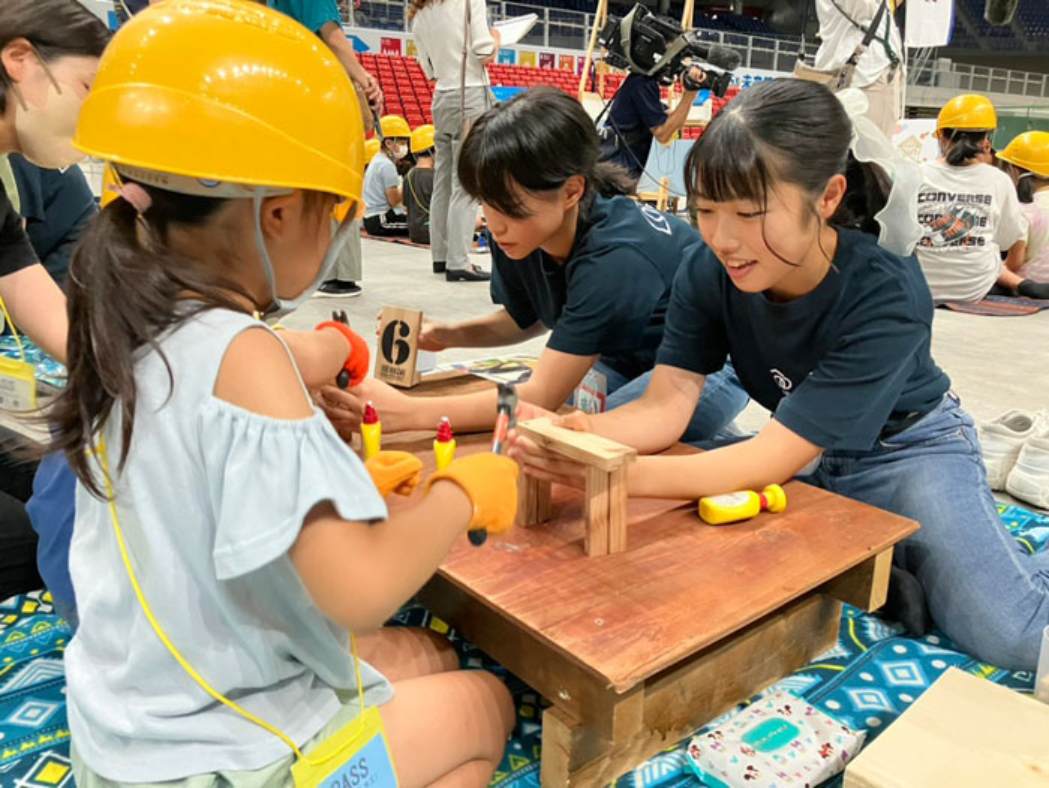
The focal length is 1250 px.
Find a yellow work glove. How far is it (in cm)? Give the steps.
Location: (486, 489)
Edge pixels: (462, 459), (511, 525)
Span in the image = sqrt((511 - 462)**2 + (525 - 459)**2) = 82 px
True span ~ 7.5 cm
Depth = focal length * true span / span in the image = 1250 * 7.5 / 82 = 114.3 cm
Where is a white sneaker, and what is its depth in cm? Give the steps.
Location: (1006, 442)
Edge pixels: (988, 481), (1022, 411)
Span in the image = sqrt((1022 - 988)**2 + (481 - 411)**2) = 78 px
True span ~ 14.0 cm
Depth = focal length * true span / span in the image = 1250 * 14.0 / 78 = 224.4 cm
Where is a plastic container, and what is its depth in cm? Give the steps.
Location: (742, 505)
Edge pixels: (700, 513), (786, 496)
Span in the image = sqrt((786 - 700)**2 + (513 - 496)**2) = 88 px
True span ~ 10.5 cm
Depth = focal length * true span / span in the image = 1250 * 10.5 / 88 = 149.1 cm
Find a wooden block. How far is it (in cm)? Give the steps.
Location: (579, 445)
Edge pixels: (517, 426), (631, 462)
Span in the image = sqrt((631 - 517)**2 + (462 - 426)**2) = 120 px
True span ~ 13.4 cm
Depth = focal length * true span / span in the image = 1250 * 13.4 / 120 = 139.6 cm
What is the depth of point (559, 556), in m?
1.427
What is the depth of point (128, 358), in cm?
102.6
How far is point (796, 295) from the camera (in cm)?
161.5
